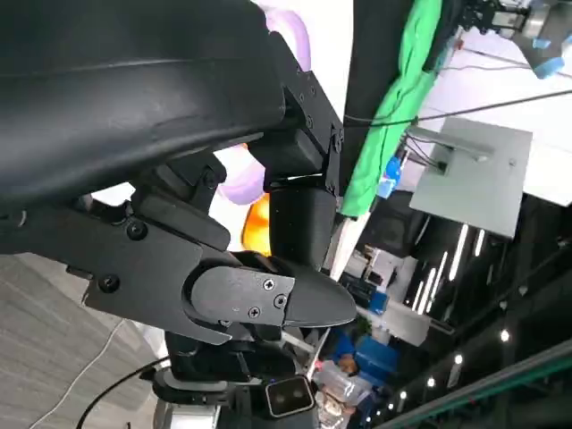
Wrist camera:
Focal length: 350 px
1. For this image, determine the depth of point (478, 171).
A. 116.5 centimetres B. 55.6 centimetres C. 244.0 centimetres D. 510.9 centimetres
A
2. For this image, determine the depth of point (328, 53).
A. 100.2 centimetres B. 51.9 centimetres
B
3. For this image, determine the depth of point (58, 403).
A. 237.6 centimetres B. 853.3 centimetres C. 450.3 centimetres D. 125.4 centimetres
D
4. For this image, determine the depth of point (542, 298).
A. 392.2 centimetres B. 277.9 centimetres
B
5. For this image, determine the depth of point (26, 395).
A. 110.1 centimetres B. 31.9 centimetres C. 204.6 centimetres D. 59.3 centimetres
A
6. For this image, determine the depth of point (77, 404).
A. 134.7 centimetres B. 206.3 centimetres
A
